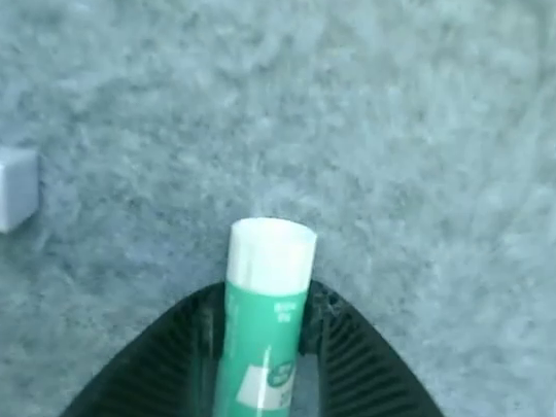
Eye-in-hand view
- In this picture, how far from the camera is the green glue stick, in m? Format: JSON
- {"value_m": 0.107}
- Is the camera more than 0.047 metres away from the surface at (x=201, y=341)? Format: JSON
- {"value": true}
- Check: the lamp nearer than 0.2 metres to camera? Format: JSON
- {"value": null}
